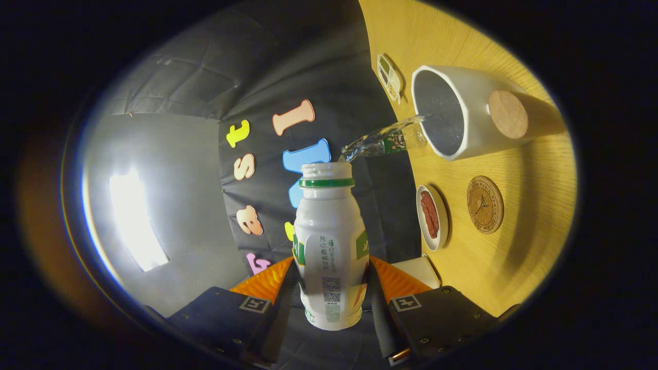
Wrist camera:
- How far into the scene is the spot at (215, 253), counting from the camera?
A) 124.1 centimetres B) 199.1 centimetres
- A
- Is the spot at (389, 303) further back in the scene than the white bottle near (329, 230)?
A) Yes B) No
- B
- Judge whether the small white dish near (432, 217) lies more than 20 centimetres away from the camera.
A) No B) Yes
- B
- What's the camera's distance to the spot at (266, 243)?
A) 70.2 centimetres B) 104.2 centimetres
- B
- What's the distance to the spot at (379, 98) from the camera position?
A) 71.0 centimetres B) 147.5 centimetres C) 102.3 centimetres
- A
